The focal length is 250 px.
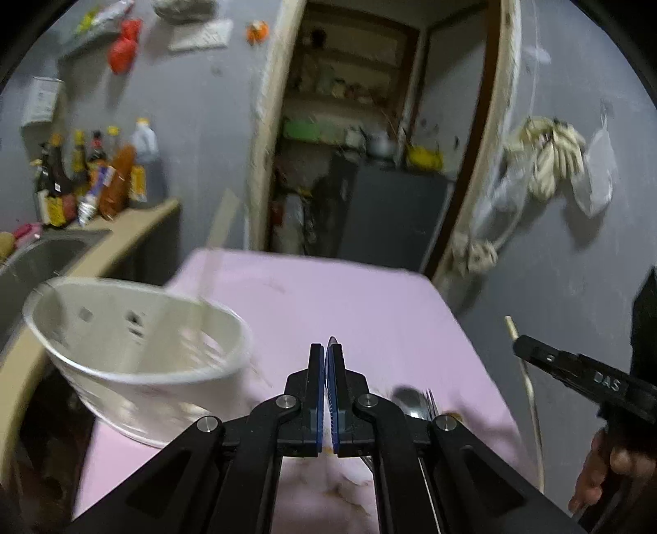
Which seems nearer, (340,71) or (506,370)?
(506,370)

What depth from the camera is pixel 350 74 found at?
1408 millimetres

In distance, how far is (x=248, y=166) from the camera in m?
0.608

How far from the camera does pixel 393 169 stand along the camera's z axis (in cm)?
102.4

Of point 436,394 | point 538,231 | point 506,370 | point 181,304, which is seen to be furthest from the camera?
point 506,370

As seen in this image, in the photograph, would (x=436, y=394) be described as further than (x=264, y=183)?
No

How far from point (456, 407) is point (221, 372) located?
0.895ft

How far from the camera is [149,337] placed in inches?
6.59

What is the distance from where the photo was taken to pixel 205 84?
445 mm

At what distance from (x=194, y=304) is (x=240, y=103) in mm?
610

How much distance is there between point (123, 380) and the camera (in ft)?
0.294

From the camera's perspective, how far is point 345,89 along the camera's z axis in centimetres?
146.1

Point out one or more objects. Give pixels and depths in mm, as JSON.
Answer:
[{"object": "white holder", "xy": [135, 353], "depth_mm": 175}]

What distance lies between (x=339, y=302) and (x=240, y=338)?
0.244m

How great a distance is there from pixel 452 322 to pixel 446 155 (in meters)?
1.125

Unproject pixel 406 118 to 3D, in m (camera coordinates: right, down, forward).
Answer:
(0.597, -1.220, 1.476)

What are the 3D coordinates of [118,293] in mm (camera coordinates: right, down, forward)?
(-156, 5, 144)

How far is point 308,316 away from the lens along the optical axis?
1.085 ft
